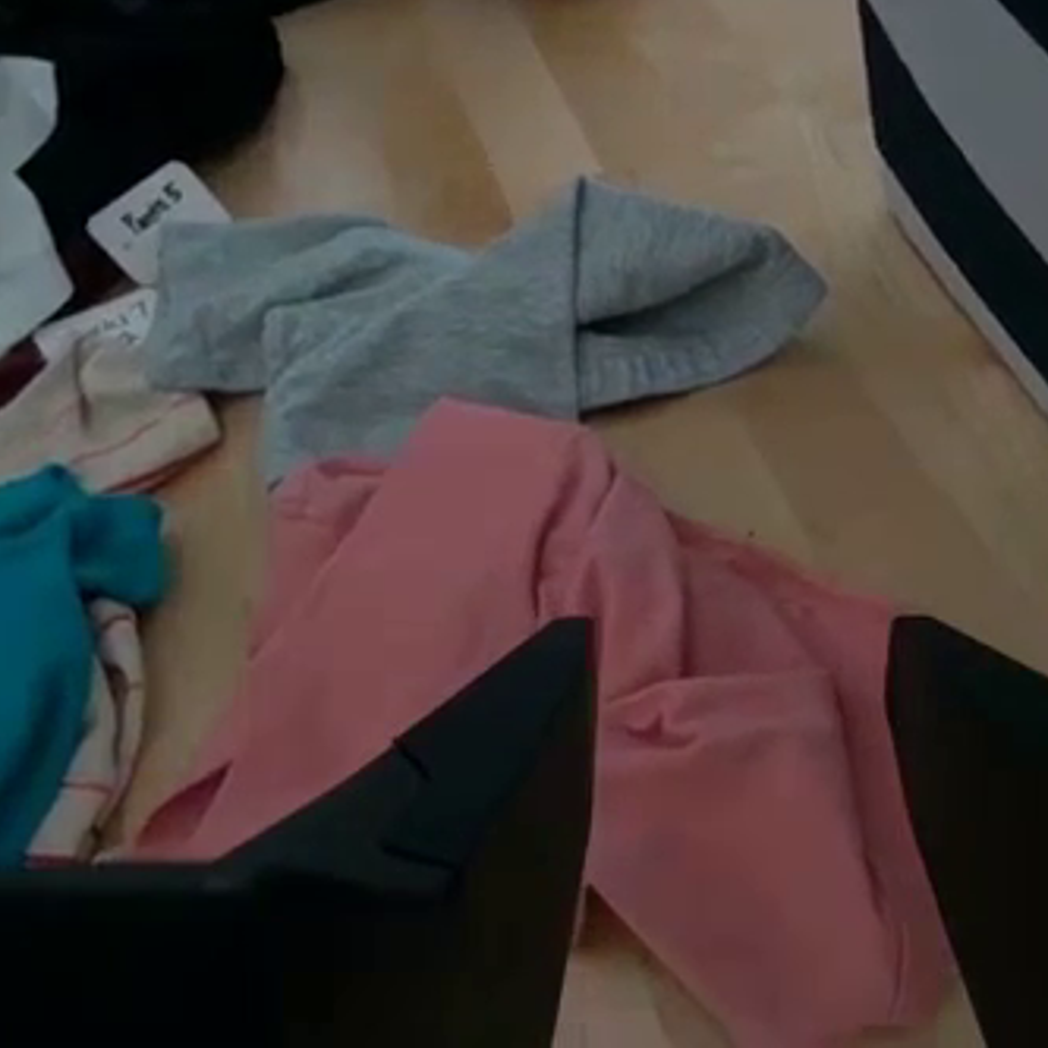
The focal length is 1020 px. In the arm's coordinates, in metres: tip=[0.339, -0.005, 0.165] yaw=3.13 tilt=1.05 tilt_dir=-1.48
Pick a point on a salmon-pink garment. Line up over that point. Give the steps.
Salmon-pink garment: pixel (637, 640)
Where the gripper would land: (805, 980)
Gap right in the picture ≈ -0.036 m
Gap up in the picture ≈ 0.082 m
Picture right, in the arm's axes = (cos(yaw), sin(yaw)) = (cos(3.13), sin(3.13)) = (-1.000, 0.012)
Picture up, in the arm's axes = (-sin(yaw), cos(yaw)) = (-0.012, -1.000)
Move = gap right × picture right + gap up × picture up = -0.036 × (-1.000, 0.012) + 0.082 × (-0.012, -1.000) = (0.035, -0.082) m
Target = tip + move = (0.339, -0.005) + (0.035, -0.082) = (0.374, -0.087) m
Length of the move = √(0.035² + (-0.082)²) = 0.089 m
Already lined up (within 0.02 m)? 0.089 ≥ 0.02, so no
